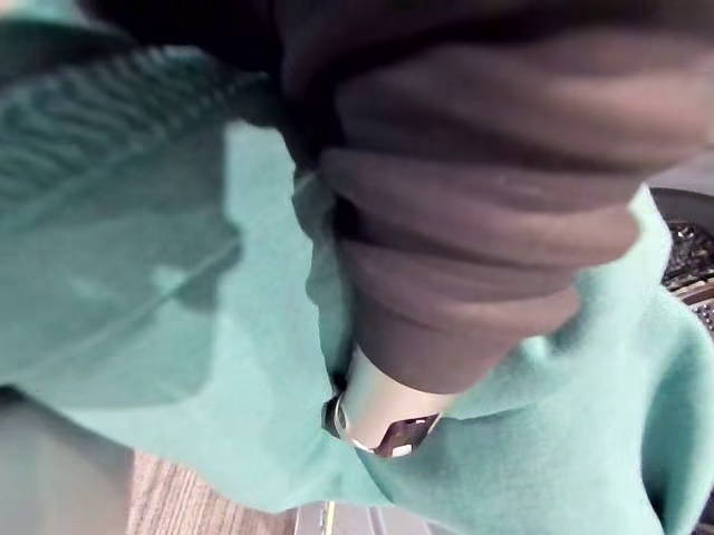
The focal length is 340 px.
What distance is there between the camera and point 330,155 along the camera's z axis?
0.224 ft

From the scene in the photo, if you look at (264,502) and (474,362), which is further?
(264,502)

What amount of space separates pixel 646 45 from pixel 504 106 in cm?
1.7

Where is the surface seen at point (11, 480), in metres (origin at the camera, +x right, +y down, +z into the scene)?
(-0.064, 0.037, 0.060)

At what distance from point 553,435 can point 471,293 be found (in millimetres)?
46

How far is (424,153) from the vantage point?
6.1cm

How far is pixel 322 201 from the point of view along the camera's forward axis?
7.5cm

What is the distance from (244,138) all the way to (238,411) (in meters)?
0.06

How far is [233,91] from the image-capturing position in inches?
2.58

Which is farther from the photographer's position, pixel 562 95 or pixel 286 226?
pixel 286 226

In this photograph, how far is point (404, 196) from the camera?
60mm

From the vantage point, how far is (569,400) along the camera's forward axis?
3.18 inches

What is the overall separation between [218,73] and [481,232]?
0.06 meters

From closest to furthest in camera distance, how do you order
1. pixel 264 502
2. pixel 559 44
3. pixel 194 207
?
1. pixel 559 44
2. pixel 194 207
3. pixel 264 502

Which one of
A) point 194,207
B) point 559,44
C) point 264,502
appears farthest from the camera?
point 264,502

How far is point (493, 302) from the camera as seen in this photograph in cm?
6.7

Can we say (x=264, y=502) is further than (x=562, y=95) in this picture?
Yes

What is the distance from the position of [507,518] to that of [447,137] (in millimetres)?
97

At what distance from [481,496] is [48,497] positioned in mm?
97

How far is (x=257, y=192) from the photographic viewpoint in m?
0.07

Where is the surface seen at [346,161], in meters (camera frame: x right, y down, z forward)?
(-0.004, -0.023, 0.066)

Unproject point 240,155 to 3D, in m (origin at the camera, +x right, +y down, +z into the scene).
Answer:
(-0.025, -0.025, 0.068)

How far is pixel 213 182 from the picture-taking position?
0.218 feet
